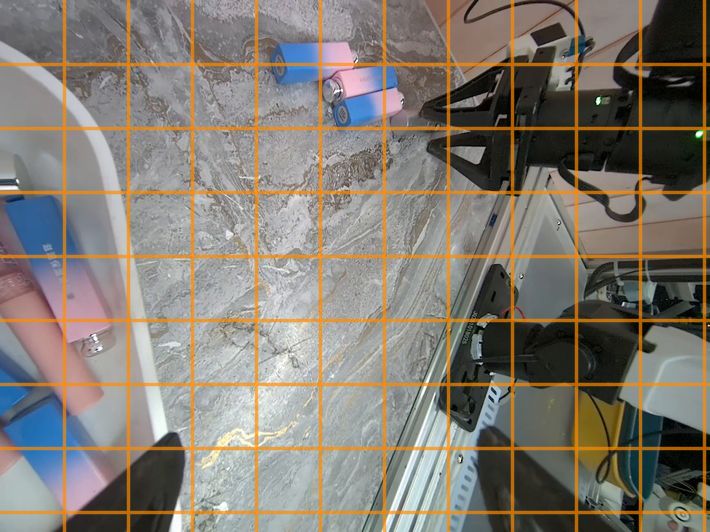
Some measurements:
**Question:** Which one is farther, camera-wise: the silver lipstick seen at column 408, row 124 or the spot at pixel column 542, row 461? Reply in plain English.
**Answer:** The spot at pixel column 542, row 461.

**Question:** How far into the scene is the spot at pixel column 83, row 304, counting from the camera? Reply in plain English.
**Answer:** Maybe 144 millimeters.

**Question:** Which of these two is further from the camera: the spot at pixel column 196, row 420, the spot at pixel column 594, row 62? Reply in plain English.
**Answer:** I'd go with the spot at pixel column 594, row 62.

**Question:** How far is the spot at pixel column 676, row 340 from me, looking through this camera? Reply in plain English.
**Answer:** Maybe 259 millimeters.

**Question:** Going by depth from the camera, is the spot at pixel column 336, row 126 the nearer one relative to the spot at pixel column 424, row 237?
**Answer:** Yes

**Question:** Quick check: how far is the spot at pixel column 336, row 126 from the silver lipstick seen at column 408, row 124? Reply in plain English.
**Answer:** Somewhere around 85 millimeters.

